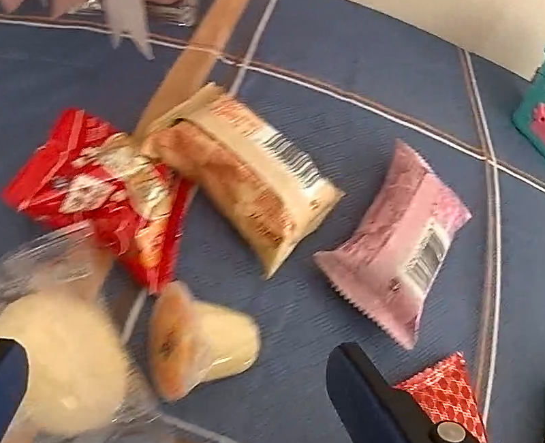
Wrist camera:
[request] Depth of pixel (356, 121) minus depth of pixel (392, 337) in cm? Roughly is fine. Number only.
[reply] 8
[request] What's the distance from my viewpoint to pixel (487, 235) in cm? Roughly is fine. Number only.
[reply] 26
[request] Does pixel (477, 14) lie farther from the camera than pixel (78, 229)?
[reply] Yes
[request] How far does the camera sit from pixel (116, 249) in cm? Roughly is fine. Number only.
[reply] 18
[request] How far into the scene is pixel (515, 362), counting from the camera in cm? Roughly is fine. Number only.
[reply] 22
